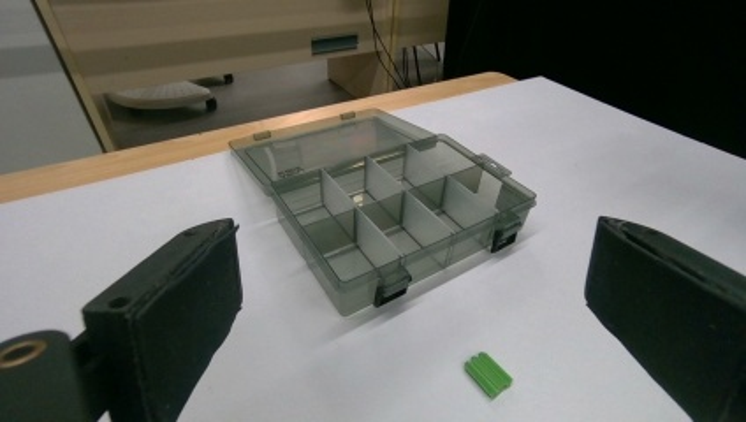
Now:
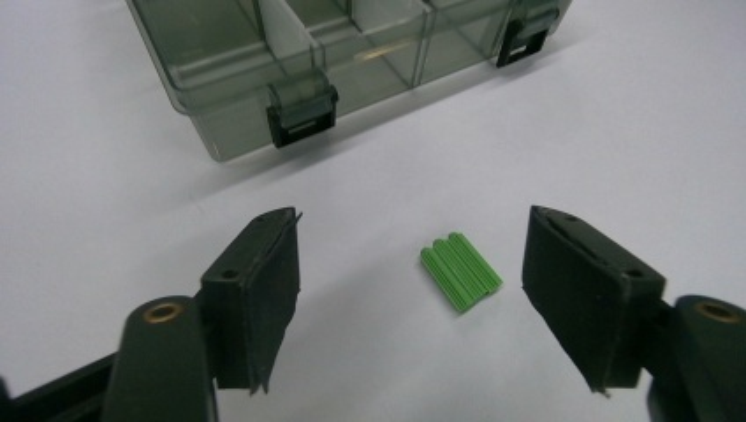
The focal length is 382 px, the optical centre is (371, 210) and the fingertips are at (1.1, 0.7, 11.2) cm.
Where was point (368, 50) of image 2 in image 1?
[426, 255]
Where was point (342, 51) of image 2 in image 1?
[414, 257]
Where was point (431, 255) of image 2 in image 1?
[470, 365]
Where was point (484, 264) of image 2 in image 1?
[501, 370]
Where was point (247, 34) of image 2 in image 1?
[345, 239]
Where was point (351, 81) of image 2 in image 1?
[412, 268]
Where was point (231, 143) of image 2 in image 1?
[353, 305]
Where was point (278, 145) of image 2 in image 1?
[377, 305]
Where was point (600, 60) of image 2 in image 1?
[551, 245]
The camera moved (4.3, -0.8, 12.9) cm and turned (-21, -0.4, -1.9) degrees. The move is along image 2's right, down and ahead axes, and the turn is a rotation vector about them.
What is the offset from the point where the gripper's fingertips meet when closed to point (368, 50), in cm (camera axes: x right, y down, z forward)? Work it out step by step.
Match in image 1: (426, 255)
Lens distortion: small
With the camera's turn undone = (426, 255) rotated by (21, 0.4, 1.9) degrees = (431, 115)
Disparity in y = 115 − 50 = 65 px
Pixels from centre = 115 − 210 = -95 px
Depth = (focal length × move down − pixels from centre × move ahead) / disparity = (382 × (-0.8) − (-95) × 12.9) / 65 = (-305.6 − (-1225.5)) / 65 = 919.9 / 65 = 14.2 cm
Right of the camera = (x − centre x) × depth / focal length = (368 − 371) × 14.2 / 382 = -0.1 cm
Down from the camera = (y − centre y) × depth / focal length = (50 − 210) × 14.2 / 382 = -5.9 cm
From the fingertips = (right, down, depth) − fingertips = (-0.1, -5.9, 14.2) − (1.1, 0.7, 11.2) = (-1.2, -6.6, 3.0) cm
Would the fingertips close on that exact spot? no
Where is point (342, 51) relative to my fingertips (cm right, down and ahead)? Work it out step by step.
Match in image 1: (414, 257)
Lens distortion: small
With the camera's turn undone = (414, 257) rotated by (21, 0.4, 1.9) degrees = (418, 116)
Disparity in x = 418 − 342 = 76 px
Pixels from centre = 418 − 371 = 47 px
Depth = (focal length × move right − pixels from centre × move ahead) / disparity = (382 × 4.3 − 47 × 12.9) / 76 = (1642.6 − 606.3) / 76 = 1036.3 / 76 = 13.6 cm
Right of the camera = (x − centre x) × depth / focal length = (342 − 371) × 13.6 / 382 = -1.0 cm
Down from the camera = (y − centre y) × depth / focal length = (51 − 210) × 13.6 / 382 = -5.7 cm
From the fingertips = (right, down, depth) − fingertips = (-1.0, -5.7, 13.6) − (1.1, 0.7, 11.2) = (-2.1, -6.4, 2.4) cm
Would the fingertips close on that exact spot? no
